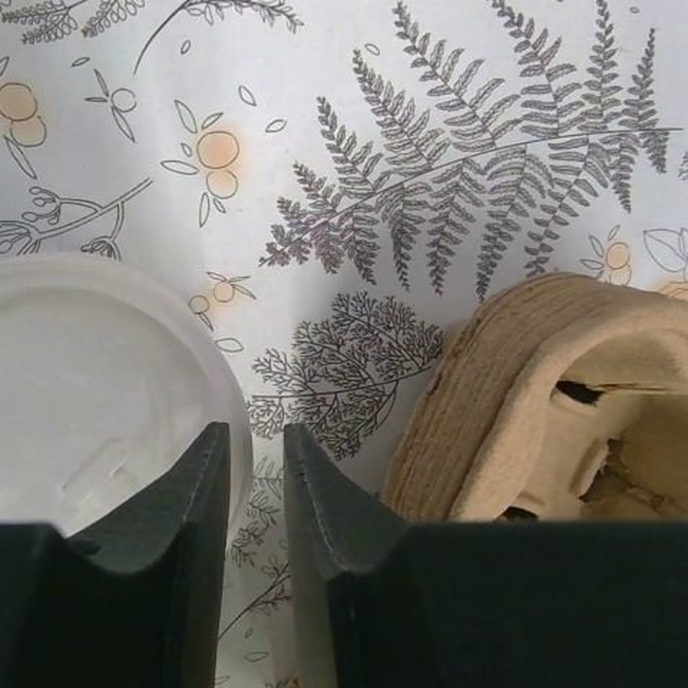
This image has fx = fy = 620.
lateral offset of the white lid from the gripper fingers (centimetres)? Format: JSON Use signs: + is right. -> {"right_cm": -6.2}
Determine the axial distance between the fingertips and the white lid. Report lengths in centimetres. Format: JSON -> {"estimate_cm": 2.6}
